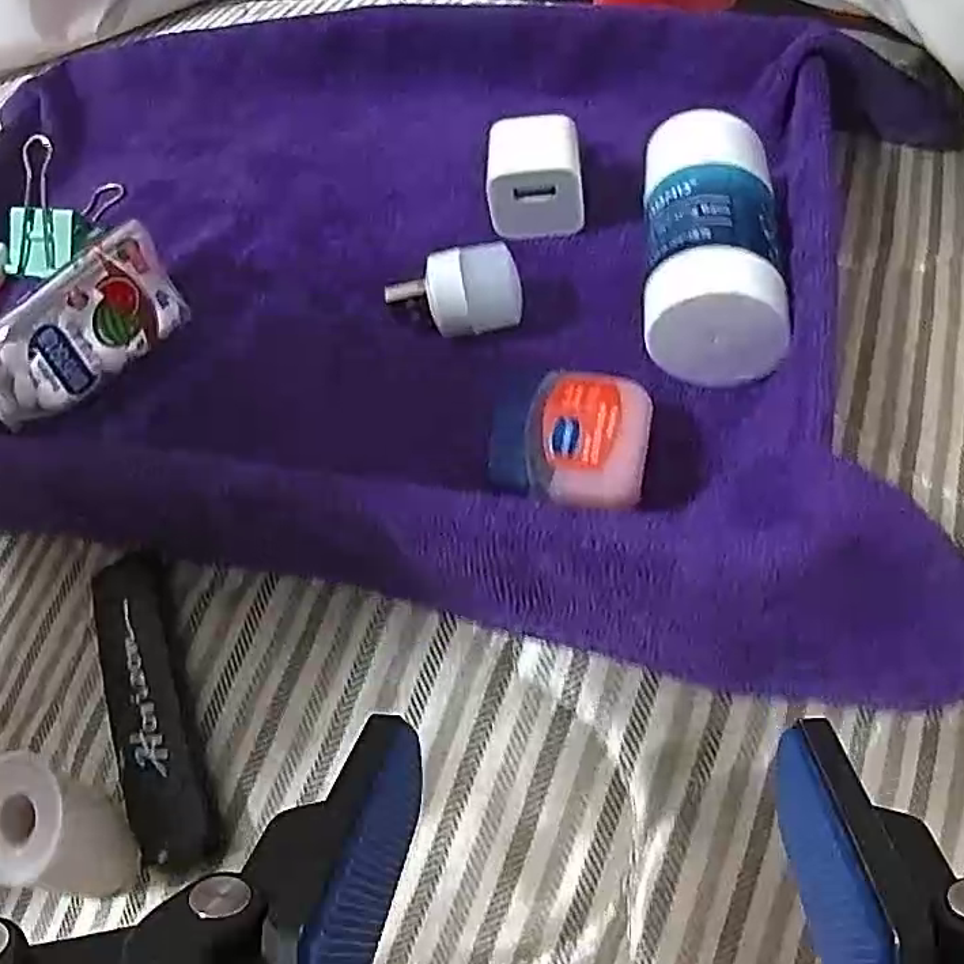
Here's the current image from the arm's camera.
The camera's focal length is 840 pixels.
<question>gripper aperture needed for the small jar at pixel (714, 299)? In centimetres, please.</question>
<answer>roughly 3.3 cm</answer>
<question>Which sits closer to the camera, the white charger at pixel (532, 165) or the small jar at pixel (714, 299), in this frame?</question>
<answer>The small jar is nearer.</answer>
